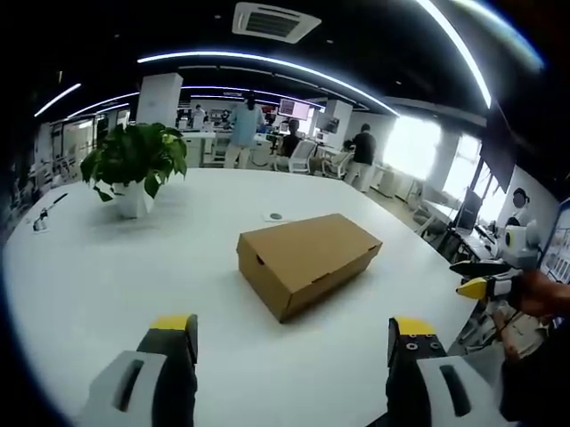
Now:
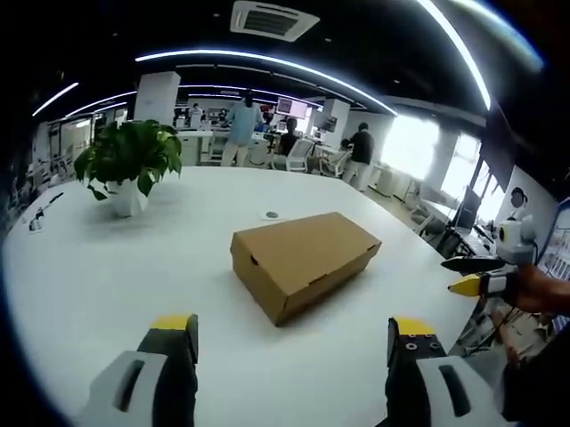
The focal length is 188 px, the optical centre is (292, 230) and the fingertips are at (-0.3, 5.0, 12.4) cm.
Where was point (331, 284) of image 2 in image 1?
[333, 283]
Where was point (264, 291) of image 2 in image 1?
[270, 289]
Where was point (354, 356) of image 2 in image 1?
[354, 354]
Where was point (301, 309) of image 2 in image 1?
[304, 306]
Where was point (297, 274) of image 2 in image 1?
[300, 273]
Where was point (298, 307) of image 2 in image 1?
[301, 305]
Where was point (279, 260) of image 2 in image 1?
[283, 259]
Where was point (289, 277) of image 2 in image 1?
[294, 276]
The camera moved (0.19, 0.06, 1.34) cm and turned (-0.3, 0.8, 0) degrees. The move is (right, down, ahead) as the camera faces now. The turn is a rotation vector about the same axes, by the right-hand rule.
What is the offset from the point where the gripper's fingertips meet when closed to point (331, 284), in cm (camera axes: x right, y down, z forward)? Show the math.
Match in image 1: (333, 283)
Lens distortion: small
With the camera's turn undone = (333, 283) rotated by (0.3, -0.8, 0) degrees = (330, 282)
Parallax in y = 282 − 284 = -2 px, too small to triangulate
Estimated depth ≈ 32.5 cm
Right of the camera ≈ 7.0 cm
Down from the camera ≈ 9.7 cm
Offset = (right, down, depth) − fingertips = (7.0, 9.7, 32.5) − (-0.3, 5.0, 12.4) = (7.3, 4.7, 20.1) cm
Between the fingers? no
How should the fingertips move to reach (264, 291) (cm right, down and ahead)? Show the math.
Match in image 1: (270, 289)
Lens distortion: small
With the camera's turn undone = (270, 289) rotated by (0.3, -0.8, 0) degrees = (267, 288)
Parallax in x = 267 − 264 = 3 px, too small to triangulate
Estimated depth ≈ 27.4 cm
Right of the camera ≈ -4.2 cm
Down from the camera ≈ 9.3 cm
Offset = (right, down, depth) − fingertips = (-4.2, 9.3, 27.4) − (-0.3, 5.0, 12.4) = (-3.9, 4.3, 15.0) cm
Between the fingers? no
